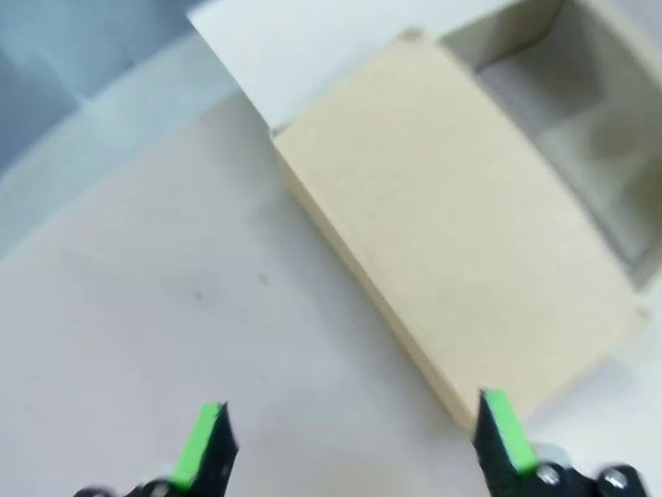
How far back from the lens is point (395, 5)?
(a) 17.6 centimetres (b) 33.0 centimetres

b

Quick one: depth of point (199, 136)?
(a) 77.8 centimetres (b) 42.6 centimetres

b

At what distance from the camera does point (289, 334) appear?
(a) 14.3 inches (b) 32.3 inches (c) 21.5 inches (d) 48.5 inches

a

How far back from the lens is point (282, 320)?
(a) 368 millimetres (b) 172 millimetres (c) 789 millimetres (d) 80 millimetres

a

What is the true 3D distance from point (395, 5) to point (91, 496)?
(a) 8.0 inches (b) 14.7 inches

b

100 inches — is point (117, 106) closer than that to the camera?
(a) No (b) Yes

b

